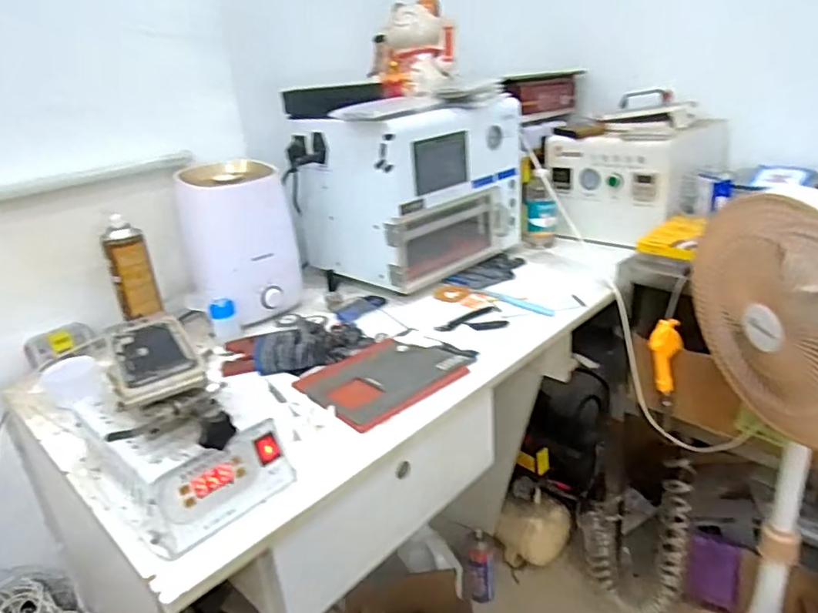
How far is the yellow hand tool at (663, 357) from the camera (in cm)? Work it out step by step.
Edge pixels: (659, 320), (671, 396)
True size across the line of sight ~ 13.4 cm
Size in the image = sqrt((671 - 659)**2 + (396 - 320)**2) = 77 px
Focal length ~ 570 px
Depth = focal length * true size / size in the image = 570 * 13.4 / 77 = 99.2 cm
